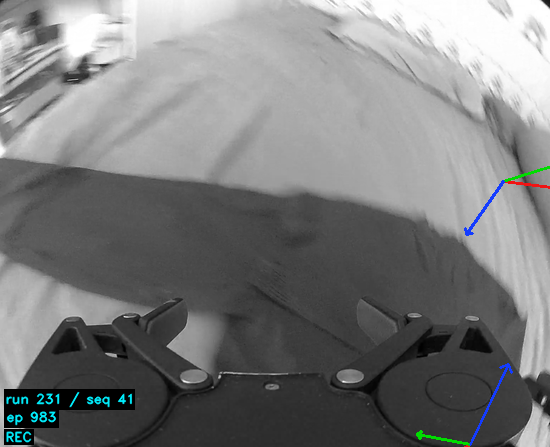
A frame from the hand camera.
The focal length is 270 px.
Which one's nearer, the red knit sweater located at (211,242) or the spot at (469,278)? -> The red knit sweater located at (211,242)
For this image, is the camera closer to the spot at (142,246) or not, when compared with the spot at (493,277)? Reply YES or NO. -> YES
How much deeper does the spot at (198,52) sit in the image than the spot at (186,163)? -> 15.0 cm
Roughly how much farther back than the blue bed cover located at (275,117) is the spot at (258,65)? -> 9.2 cm
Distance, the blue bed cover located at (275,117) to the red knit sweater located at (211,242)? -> 22.9 cm
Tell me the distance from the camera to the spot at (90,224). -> 21.4 cm
